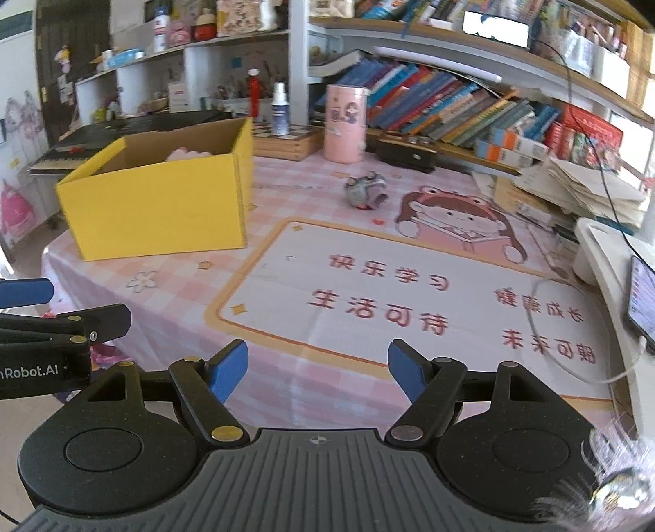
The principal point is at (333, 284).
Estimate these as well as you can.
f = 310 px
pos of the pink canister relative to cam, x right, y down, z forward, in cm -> 5.8, -29.2, 54.4
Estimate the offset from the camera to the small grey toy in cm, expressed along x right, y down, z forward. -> 6.9, -11.6, 41.6
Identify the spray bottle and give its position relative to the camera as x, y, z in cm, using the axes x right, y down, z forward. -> -7.6, -33.5, 56.2
